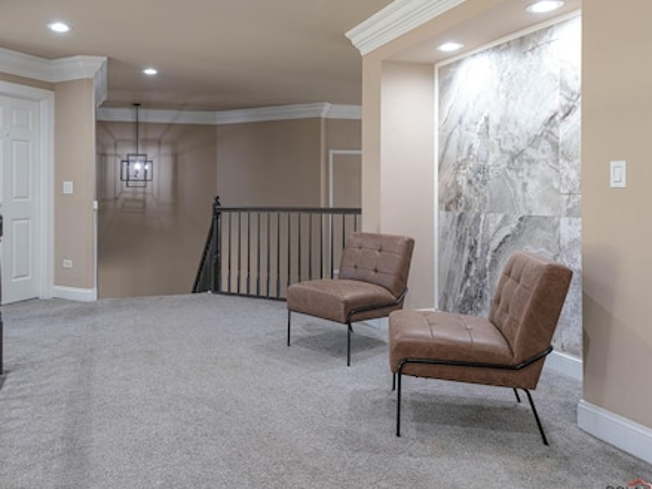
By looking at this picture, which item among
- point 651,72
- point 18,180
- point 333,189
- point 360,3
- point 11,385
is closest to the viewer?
point 651,72

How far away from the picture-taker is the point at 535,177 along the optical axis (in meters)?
3.61

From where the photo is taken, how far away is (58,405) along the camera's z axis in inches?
104

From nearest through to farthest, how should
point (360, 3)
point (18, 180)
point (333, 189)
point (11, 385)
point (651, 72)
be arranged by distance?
point (651, 72), point (11, 385), point (360, 3), point (18, 180), point (333, 189)

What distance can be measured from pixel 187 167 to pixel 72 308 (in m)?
3.87

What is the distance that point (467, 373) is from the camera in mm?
2447

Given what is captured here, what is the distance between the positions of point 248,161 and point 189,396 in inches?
231

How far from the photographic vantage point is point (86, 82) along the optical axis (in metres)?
5.11

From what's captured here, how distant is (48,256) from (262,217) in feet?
11.5

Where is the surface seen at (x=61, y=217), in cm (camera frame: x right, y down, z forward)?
(-279, -28, 532)

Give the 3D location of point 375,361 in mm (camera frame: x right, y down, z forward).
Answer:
(311, 767, 3571)

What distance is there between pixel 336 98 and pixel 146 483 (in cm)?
625

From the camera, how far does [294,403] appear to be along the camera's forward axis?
2.81 metres

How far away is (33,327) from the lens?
416cm

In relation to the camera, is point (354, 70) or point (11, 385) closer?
point (11, 385)

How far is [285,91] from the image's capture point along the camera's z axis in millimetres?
6820

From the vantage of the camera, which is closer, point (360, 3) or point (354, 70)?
point (360, 3)

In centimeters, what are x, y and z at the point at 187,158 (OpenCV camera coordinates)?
(-223, -139, 828)

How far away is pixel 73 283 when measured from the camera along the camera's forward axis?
532 cm

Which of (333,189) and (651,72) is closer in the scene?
(651,72)

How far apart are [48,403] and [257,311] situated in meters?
2.48

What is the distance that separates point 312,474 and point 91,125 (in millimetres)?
4388

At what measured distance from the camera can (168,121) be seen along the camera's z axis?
26.5 ft
